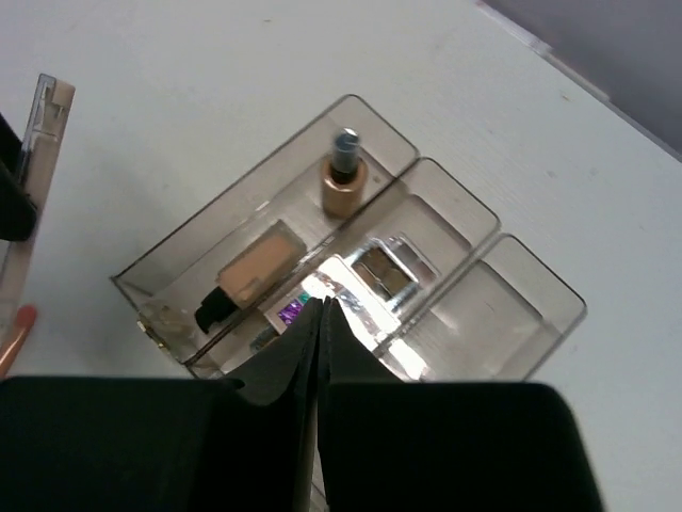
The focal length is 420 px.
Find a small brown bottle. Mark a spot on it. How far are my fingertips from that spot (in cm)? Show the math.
Where the fingertips would meet: at (323, 308), depth ≈ 14.9 cm
Small brown bottle: at (344, 170), depth ≈ 29.4 cm
Ahead = object depth − fingertip depth = 29.4 − 14.9 = 14.5 cm
Right of the fingertips ≈ 0.9 cm
Down from the fingertips ≈ -8.1 cm
Straight-line distance = √(ahead² + right² + down²) = √(14.5² + 0.9² + (-8.1)²) = 16.6 cm
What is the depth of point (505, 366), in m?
0.330
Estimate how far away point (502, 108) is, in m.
0.398
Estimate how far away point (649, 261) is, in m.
0.357
